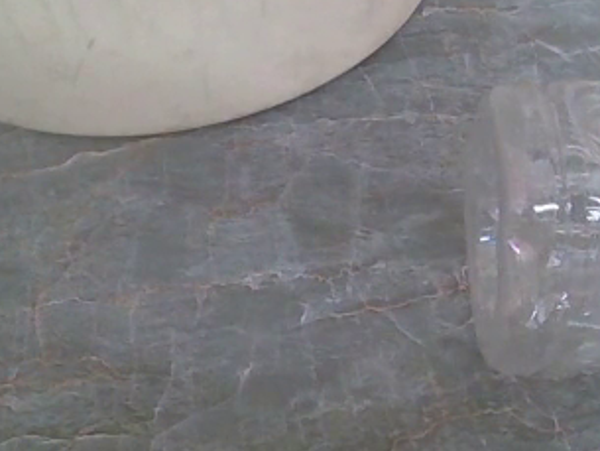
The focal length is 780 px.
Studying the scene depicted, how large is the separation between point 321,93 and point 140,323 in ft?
0.327

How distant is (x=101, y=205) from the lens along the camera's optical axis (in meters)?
0.232

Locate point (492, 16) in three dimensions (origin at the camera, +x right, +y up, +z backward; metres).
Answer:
(0.069, 0.074, -0.275)

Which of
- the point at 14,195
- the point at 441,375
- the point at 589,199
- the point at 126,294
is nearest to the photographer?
the point at 589,199

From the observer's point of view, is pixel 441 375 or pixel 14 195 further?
pixel 14 195

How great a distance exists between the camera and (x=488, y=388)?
0.187 m

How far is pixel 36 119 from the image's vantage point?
0.246 metres

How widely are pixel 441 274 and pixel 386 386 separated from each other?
36 millimetres

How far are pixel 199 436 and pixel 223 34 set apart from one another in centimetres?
11.1

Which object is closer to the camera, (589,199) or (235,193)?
(589,199)

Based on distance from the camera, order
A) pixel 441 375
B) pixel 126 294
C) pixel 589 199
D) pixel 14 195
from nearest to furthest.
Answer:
pixel 589 199, pixel 441 375, pixel 126 294, pixel 14 195

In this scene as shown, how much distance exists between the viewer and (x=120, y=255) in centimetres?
22.0

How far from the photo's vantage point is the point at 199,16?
21.3cm

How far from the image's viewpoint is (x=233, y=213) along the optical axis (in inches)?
8.91

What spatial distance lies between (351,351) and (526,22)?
0.144 m

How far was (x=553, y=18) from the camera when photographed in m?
0.272

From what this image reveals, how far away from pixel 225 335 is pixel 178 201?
0.049 m

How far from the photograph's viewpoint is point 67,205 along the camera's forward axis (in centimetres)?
23.3

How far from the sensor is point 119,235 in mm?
225

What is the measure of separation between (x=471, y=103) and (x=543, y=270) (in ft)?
0.366

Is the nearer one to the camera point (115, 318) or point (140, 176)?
point (115, 318)

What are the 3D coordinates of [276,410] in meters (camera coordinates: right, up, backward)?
(-0.006, -0.044, -0.187)

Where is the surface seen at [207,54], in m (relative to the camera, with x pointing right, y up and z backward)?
(-0.027, 0.050, -0.224)
